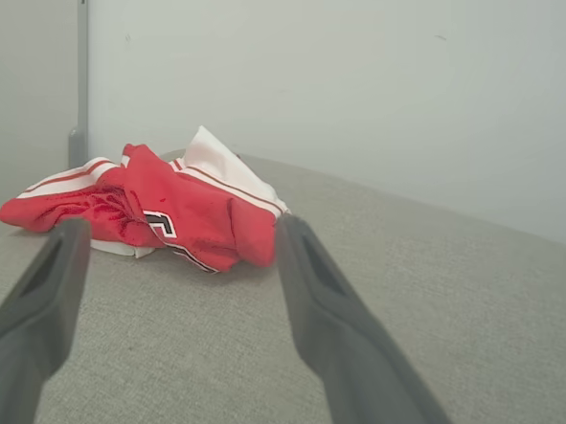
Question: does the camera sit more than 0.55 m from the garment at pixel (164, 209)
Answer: no

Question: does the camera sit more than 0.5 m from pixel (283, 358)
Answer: no

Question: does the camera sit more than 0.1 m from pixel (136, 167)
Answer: yes

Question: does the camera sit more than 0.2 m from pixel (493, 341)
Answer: yes

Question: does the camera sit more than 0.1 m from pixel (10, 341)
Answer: no

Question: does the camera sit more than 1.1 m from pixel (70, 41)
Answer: no

